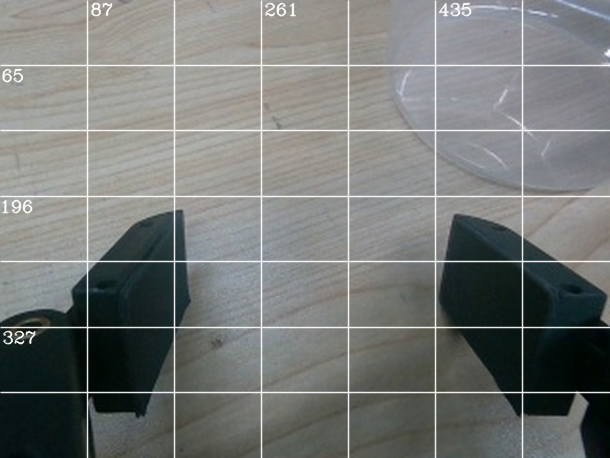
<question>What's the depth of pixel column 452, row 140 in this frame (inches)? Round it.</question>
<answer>5in</answer>
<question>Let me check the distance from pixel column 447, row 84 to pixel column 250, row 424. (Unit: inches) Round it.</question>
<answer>5in</answer>
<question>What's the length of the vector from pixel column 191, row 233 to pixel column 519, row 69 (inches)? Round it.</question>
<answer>5in</answer>
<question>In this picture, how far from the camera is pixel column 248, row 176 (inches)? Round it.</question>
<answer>5in</answer>
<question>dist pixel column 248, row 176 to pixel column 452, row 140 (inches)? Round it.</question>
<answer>3in</answer>
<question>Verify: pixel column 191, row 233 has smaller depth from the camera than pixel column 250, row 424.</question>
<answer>no</answer>
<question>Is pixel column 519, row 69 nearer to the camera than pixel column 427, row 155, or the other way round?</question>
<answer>pixel column 427, row 155</answer>
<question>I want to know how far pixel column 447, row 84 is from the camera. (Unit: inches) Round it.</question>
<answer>6in</answer>
